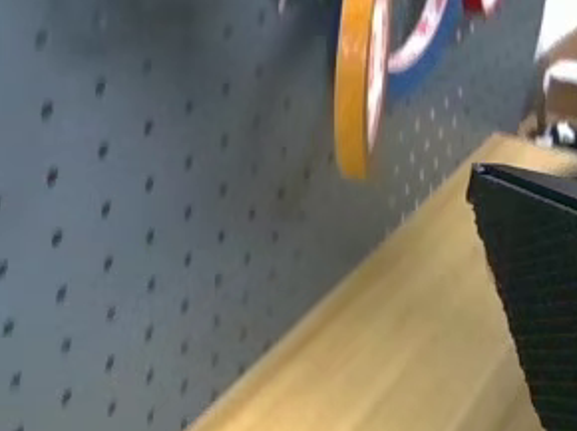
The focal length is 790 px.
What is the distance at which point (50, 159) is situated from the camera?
9.51 inches

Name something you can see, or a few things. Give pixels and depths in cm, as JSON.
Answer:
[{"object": "yellow tape", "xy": [357, 48], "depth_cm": 29.3}]

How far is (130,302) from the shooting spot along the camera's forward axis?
308 mm

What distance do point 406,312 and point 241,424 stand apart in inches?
4.96

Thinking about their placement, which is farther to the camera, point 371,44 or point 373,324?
point 373,324

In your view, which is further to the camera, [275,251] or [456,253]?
[456,253]

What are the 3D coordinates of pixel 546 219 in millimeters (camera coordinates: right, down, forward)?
(29, 0, 97)

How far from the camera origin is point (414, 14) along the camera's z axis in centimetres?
41.8

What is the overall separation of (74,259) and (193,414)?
0.143 m

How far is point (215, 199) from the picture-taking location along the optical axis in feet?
1.094

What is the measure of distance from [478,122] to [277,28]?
32.4 cm

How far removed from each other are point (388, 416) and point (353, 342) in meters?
0.050

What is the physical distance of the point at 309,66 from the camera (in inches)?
14.29

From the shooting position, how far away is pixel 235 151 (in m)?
0.335

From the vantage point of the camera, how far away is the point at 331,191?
0.431m

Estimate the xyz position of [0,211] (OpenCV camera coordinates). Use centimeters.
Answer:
(-8.7, -0.1, 23.1)

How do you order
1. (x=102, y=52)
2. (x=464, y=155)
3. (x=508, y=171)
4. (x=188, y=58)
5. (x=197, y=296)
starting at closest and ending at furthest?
(x=508, y=171) → (x=102, y=52) → (x=188, y=58) → (x=197, y=296) → (x=464, y=155)

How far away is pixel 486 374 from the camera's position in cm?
43.6
